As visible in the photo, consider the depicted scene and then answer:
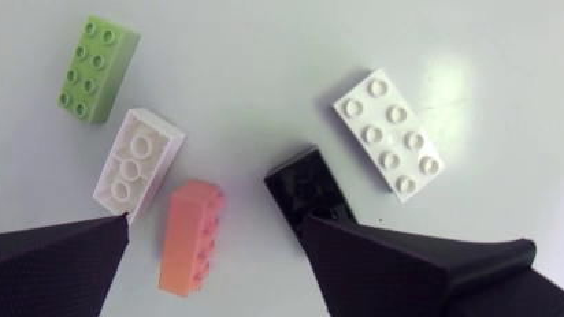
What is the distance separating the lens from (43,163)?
19.0cm

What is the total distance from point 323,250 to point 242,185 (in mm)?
81

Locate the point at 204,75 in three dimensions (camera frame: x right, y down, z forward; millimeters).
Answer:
(-43, -47, 168)

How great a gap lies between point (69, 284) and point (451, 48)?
203 mm

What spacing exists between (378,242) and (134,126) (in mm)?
141

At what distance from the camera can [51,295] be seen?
56 mm

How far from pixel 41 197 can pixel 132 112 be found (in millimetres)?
133

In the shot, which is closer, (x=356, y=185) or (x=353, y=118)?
(x=353, y=118)

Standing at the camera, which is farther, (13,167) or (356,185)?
(13,167)

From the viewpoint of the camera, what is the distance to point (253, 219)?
0.597 ft

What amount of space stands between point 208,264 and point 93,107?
0.402ft

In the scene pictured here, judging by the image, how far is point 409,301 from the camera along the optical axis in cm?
6.2

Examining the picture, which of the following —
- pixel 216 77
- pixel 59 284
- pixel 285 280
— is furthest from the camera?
pixel 285 280

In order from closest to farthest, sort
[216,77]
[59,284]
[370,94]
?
[59,284] < [370,94] < [216,77]

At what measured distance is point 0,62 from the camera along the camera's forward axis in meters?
0.177

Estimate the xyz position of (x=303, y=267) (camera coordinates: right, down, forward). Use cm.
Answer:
(1.5, 6.7, 18.5)

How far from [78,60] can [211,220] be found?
126mm

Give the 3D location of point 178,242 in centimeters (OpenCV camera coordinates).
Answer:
(-5.4, 4.6, 15.6)

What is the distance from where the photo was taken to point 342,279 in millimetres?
94

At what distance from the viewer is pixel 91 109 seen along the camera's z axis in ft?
0.518

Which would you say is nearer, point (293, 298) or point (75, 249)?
point (75, 249)

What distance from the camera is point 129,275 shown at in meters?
0.200

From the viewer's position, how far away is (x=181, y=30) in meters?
0.164
